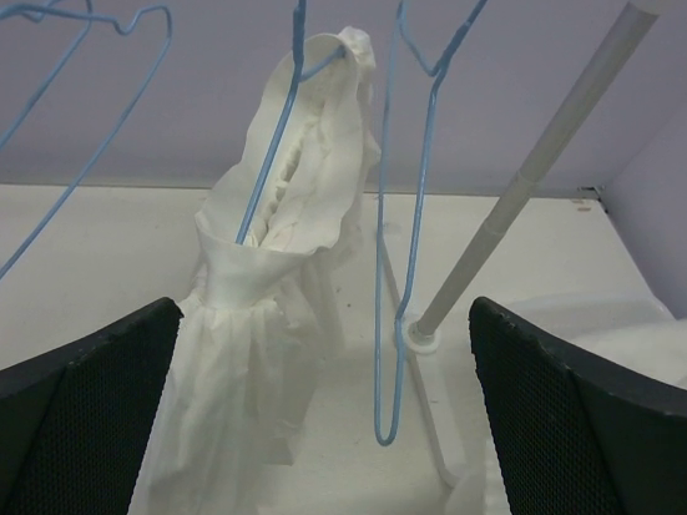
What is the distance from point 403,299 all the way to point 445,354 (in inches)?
3.63

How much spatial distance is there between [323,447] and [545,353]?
49.4 cm

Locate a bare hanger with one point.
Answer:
(384, 262)

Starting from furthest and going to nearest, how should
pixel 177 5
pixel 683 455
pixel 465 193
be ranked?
pixel 465 193, pixel 177 5, pixel 683 455

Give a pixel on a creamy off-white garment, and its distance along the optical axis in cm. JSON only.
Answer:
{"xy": [249, 374], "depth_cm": 26.9}

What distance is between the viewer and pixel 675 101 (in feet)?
2.603

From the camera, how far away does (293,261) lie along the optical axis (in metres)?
0.264

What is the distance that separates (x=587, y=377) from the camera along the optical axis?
85 millimetres

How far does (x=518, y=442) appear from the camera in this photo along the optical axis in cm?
11.0

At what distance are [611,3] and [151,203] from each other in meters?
0.679

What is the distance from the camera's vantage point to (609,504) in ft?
0.254

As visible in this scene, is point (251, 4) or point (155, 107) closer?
point (251, 4)

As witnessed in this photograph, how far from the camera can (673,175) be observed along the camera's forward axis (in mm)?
823

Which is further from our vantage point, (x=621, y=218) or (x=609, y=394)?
(x=621, y=218)

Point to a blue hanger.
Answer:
(272, 150)

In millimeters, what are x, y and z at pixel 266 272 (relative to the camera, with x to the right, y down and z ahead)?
(-40, 8, 252)

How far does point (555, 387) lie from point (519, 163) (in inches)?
32.43

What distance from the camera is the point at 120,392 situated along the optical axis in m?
0.113

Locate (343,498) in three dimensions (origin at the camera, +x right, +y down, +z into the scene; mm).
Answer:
(0, 259, 523)

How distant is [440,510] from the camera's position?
1.760 ft
